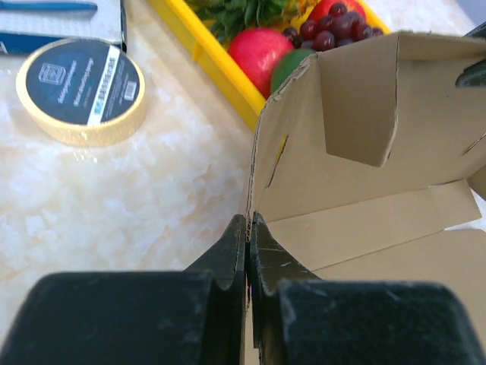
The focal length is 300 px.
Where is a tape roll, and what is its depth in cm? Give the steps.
Location: (81, 87)
Edges: (81, 39), (81, 145)
Size in the image = 145 - 39 = 106 px
Real size ≈ 10.4 cm
Distance = focal length · real size / size in the image = 300 · 10.4 / 106 = 29.4 cm
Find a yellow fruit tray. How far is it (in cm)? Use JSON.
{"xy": [194, 36], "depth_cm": 30.8}
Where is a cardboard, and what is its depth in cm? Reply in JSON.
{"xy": [412, 119], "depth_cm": 23.3}
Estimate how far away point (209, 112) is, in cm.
34.3
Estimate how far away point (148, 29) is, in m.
0.361
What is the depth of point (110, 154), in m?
0.294
